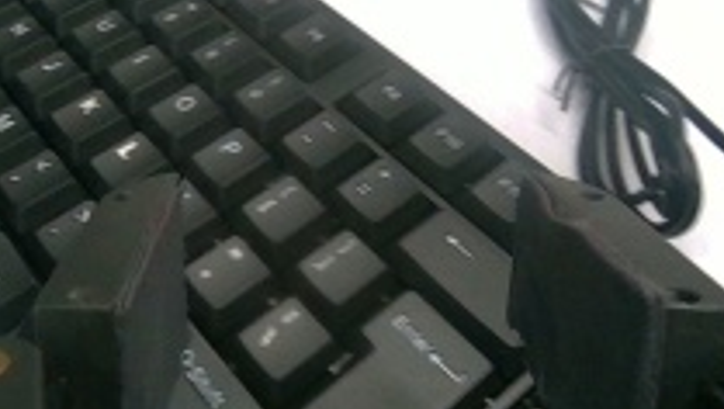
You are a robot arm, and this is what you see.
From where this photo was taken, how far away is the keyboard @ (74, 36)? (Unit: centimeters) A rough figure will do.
19 centimeters.

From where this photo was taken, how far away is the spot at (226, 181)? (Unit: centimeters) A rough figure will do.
16 centimeters.

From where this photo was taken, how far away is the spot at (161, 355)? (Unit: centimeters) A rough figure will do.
8 centimeters.

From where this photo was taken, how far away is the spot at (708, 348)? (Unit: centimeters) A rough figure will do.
7 centimeters.

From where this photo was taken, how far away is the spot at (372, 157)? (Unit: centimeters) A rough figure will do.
17 centimeters.

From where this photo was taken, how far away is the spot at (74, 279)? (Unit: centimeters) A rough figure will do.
7 centimeters.

